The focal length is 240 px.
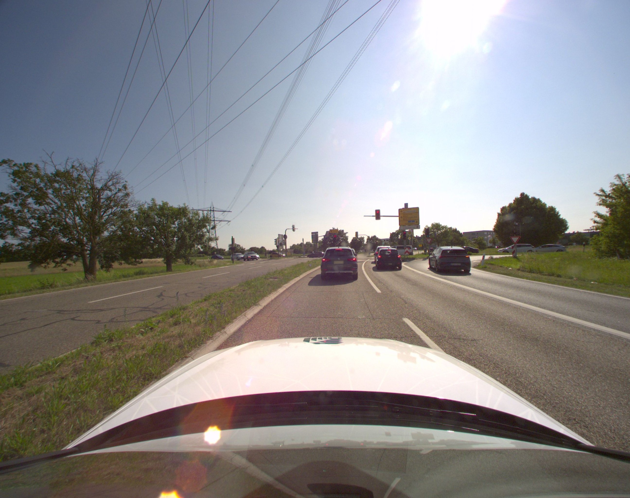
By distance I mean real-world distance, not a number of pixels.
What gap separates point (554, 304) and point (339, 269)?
23.1 feet

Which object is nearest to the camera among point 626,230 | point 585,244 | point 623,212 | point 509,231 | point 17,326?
point 17,326

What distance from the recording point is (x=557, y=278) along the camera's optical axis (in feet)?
35.2

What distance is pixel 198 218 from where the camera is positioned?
2130 centimetres

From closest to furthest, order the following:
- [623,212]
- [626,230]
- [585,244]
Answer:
[626,230], [623,212], [585,244]

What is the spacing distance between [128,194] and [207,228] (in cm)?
824

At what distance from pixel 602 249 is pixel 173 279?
3001 centimetres

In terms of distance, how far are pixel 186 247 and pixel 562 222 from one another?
176ft

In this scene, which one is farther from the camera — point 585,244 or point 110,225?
point 585,244

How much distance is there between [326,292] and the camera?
806 centimetres

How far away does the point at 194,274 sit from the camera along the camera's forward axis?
601 inches

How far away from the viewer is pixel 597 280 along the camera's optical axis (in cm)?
976

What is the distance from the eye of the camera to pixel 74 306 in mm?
6693

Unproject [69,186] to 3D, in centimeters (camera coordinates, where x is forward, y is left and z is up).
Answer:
(1314, 1390, 338)

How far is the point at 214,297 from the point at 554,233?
171ft

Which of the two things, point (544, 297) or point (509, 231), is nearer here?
point (544, 297)

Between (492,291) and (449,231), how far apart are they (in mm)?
67905

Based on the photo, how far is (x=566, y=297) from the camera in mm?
6741

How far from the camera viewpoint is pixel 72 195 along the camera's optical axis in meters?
12.8

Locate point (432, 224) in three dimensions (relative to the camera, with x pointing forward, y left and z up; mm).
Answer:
(72162, -34656, 6882)

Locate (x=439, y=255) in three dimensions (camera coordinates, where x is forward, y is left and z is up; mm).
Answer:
(14122, -7217, -458)

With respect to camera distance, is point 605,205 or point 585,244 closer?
point 605,205

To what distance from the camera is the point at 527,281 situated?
32.5 feet
